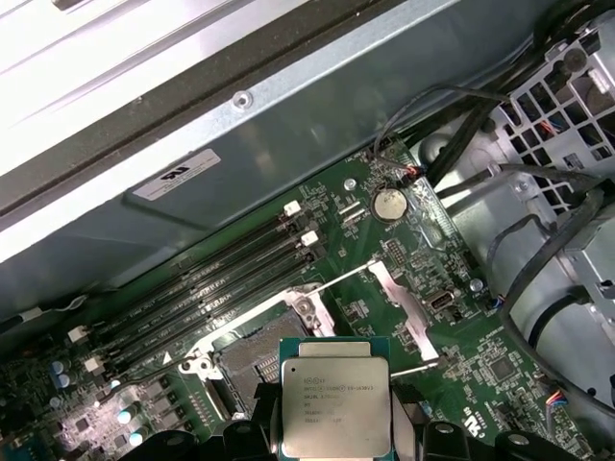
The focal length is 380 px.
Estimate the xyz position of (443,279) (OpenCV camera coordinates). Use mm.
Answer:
(86, 27, 237)

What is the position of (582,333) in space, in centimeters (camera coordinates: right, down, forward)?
(18.1, 6.4, 24.6)

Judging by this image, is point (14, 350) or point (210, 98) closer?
point (210, 98)

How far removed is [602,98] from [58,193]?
8.67 inches

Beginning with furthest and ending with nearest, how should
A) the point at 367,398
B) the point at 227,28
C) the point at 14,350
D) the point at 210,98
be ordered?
1. the point at 227,28
2. the point at 14,350
3. the point at 367,398
4. the point at 210,98

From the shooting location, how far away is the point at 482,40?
175 mm

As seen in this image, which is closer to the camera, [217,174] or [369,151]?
[217,174]

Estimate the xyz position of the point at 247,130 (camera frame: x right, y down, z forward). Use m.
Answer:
(-0.019, -0.035, 0.126)

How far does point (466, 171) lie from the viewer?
0.258 metres

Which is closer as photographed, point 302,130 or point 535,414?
point 302,130

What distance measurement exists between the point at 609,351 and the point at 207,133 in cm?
28.9

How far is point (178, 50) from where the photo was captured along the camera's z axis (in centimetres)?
26.7

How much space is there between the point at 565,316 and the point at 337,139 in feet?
0.624

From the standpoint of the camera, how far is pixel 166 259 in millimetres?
241

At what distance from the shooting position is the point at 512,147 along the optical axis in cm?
24.8

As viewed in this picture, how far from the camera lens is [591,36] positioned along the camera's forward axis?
168mm

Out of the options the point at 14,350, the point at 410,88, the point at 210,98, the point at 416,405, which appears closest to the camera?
the point at 210,98

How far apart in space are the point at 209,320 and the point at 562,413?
22.4 centimetres

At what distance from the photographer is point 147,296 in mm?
239

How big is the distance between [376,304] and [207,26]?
0.225m

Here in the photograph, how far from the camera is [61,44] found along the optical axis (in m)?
0.266

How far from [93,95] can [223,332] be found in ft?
0.625

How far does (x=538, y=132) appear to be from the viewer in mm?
220
